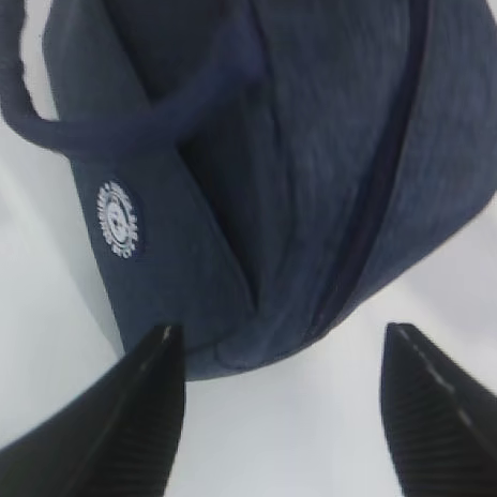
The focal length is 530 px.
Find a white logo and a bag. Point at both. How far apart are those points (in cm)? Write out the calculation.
White logo: at (118, 219), depth ≈ 25.0 cm
Bag: at (275, 144), depth ≈ 15.3 cm
Difference across the image ≈ 7.7 cm
Depth difference = 25.0 − 15.3 = 9.7 cm
Straight-line distance = √(difference across the image² + depth difference²) = √(7.7² + 9.7²) = 12.4 cm
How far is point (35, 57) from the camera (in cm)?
33.9
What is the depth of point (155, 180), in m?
0.21
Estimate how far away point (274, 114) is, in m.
0.15
